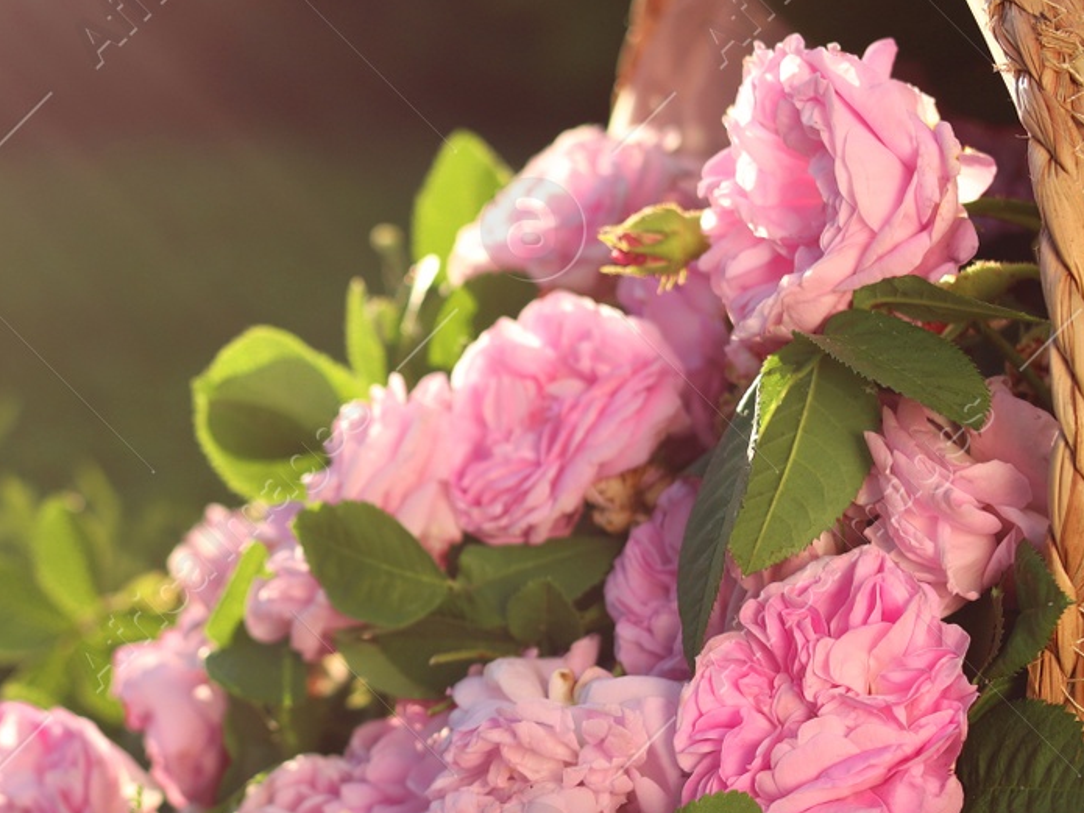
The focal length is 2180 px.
how far away is the green leaf @ (715, 521) from the rose bloom @ (828, 189)
Report lengths in inches. 2.8 inches
Figure out the length of the green leaf @ (715, 521). Report lengths in inches. 2.3 inches
Is the rose bloom @ (828, 189) small enough across to fit a 1 inch opening? No
What's the depth of the rose bloom @ (828, 189) in this frame (inches)? 17.3 inches
